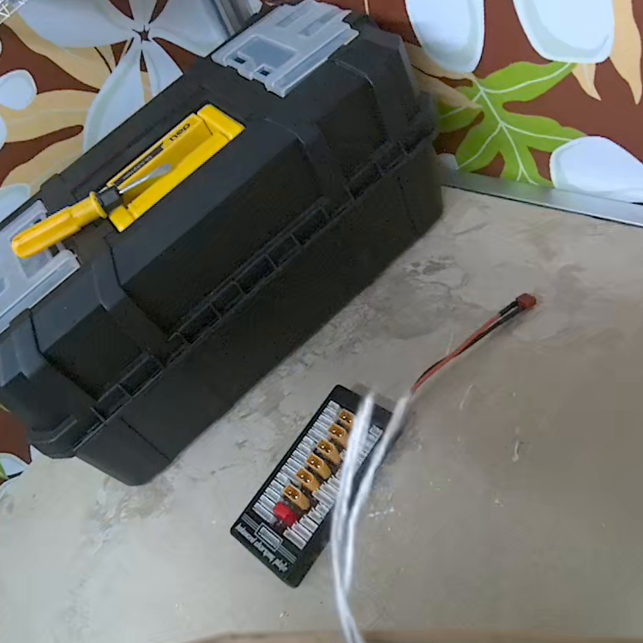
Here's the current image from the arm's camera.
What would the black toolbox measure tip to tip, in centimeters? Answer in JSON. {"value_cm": 38.6}
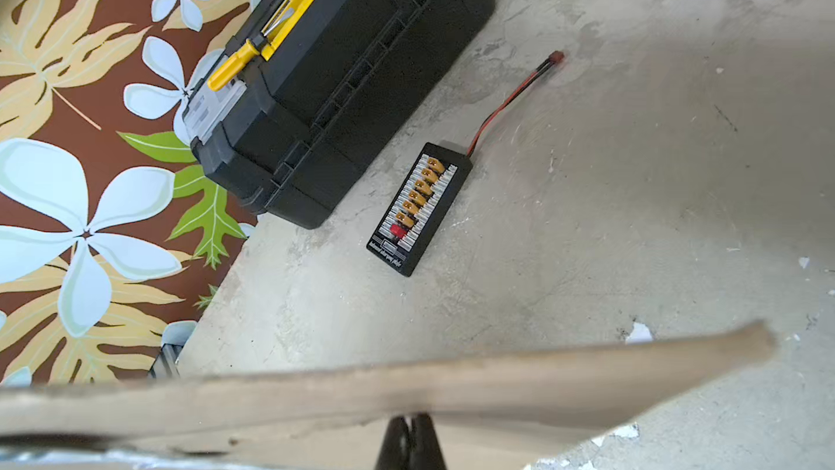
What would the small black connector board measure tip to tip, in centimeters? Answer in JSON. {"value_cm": 14.1}
